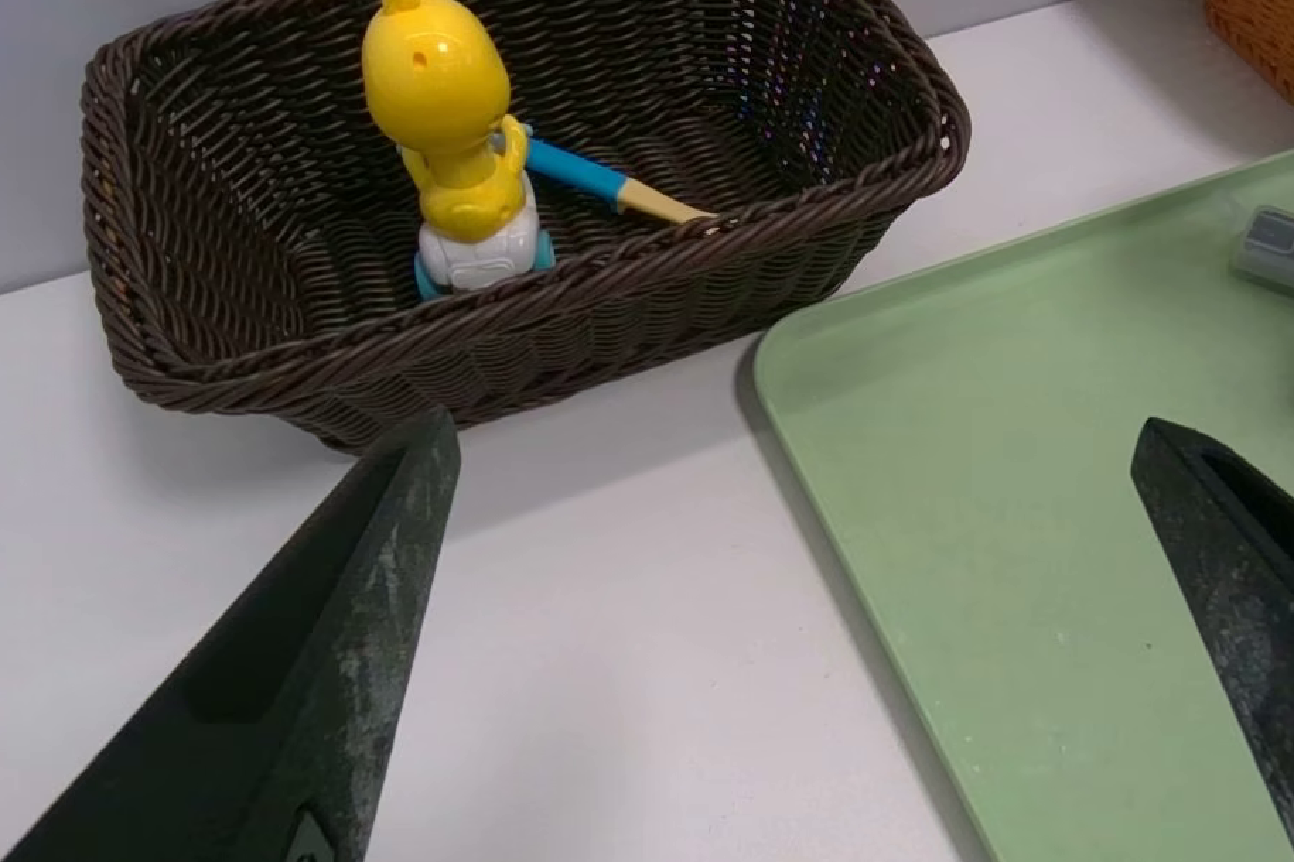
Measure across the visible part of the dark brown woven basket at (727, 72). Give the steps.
Actual size ≈ 30.3 cm
Opposite edges: (92, 270), (940, 69)
Size in pixels = √((940 − 92)² + (270 − 69)²) = 871 px
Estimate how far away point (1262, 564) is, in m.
0.091
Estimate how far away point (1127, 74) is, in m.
0.486
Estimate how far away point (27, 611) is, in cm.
34.7
